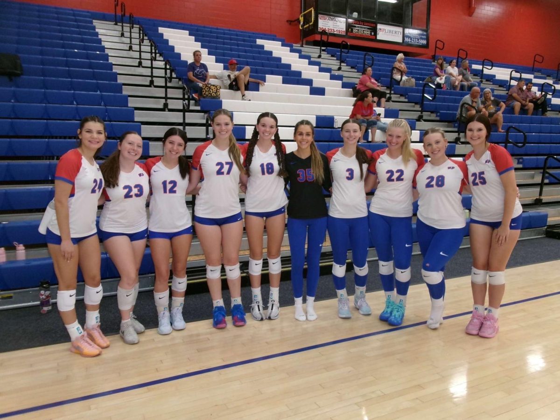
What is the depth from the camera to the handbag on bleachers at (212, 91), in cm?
658.6
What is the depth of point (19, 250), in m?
3.535
